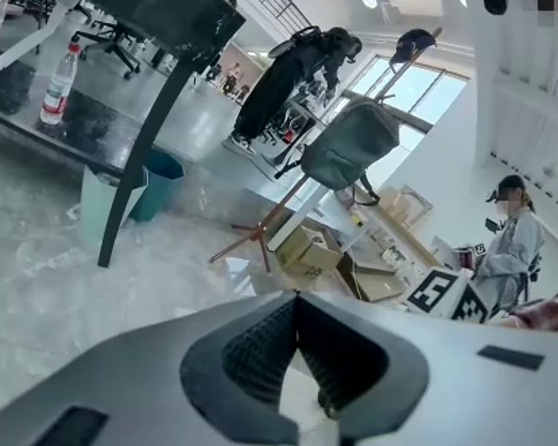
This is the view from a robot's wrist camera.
Give the pixel coordinates of a pale bin. Format: JSON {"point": [105, 209]}
Please report the distance between the lens and the spot at pixel (152, 76). [m] Format: JSON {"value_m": 1.68}
